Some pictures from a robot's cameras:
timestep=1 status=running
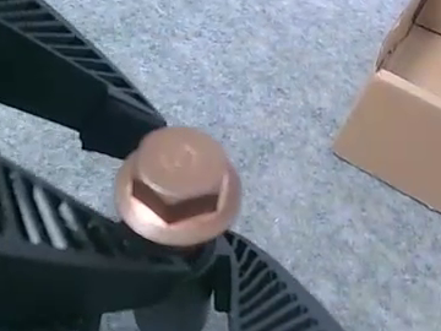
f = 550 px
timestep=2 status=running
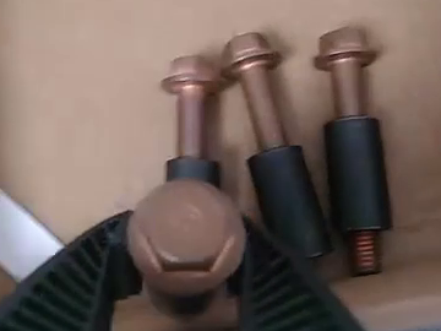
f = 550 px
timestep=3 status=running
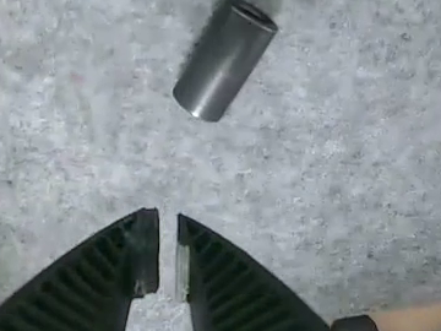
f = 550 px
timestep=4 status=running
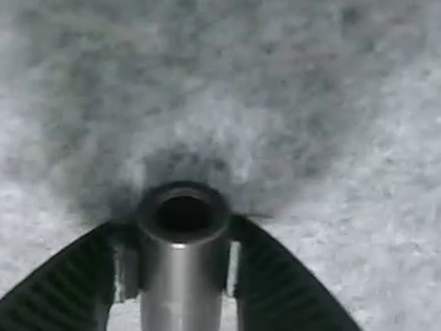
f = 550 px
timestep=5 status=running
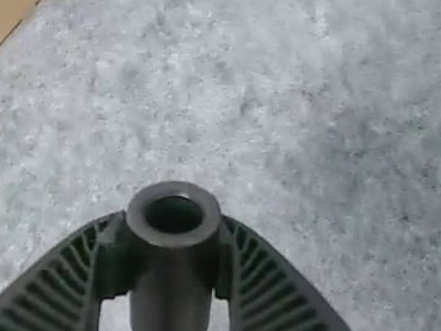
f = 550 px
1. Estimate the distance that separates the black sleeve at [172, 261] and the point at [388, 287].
12.7 cm
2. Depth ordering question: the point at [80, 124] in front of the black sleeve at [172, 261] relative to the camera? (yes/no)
No
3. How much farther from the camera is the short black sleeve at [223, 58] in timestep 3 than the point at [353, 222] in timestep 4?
3.1 cm
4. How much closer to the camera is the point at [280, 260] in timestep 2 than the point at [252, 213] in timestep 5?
12.5 cm
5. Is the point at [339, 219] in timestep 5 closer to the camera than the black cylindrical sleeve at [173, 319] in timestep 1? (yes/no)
No
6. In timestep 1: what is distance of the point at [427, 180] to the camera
31.8 cm
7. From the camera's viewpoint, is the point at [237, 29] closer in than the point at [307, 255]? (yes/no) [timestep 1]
No
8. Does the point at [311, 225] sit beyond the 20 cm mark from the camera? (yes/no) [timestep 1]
Yes
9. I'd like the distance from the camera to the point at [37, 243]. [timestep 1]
8.2 cm
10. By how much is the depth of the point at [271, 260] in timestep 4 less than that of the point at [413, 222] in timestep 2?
6.9 cm
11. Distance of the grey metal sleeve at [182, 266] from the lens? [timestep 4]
10.3 cm
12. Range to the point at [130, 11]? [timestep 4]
8.9 cm
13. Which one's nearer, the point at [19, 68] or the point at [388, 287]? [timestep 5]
The point at [388, 287]
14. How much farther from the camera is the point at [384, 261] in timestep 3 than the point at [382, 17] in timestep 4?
12.9 cm
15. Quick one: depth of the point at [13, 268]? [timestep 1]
7.8 cm
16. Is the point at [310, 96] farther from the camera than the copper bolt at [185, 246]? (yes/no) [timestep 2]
Yes
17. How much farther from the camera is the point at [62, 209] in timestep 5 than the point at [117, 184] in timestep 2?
7.8 cm
